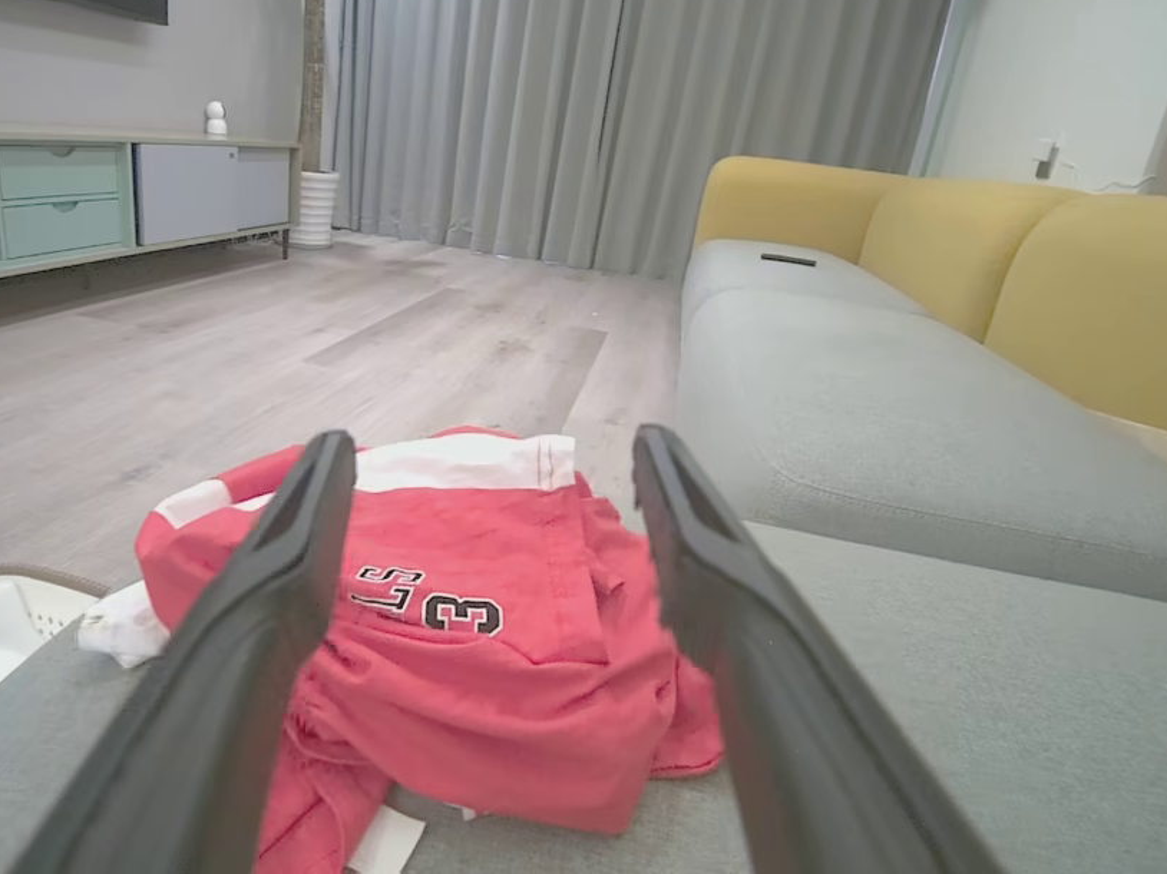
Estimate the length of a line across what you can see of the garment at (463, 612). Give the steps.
Physical span: about 16.0 cm
Edges: (439, 435), (490, 811)
Apparent span = sqrt((490 - 439)^2 + (811 - 435)^2) = 379 px
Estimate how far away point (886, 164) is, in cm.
334.6
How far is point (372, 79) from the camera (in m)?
3.850
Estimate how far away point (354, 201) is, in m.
4.066
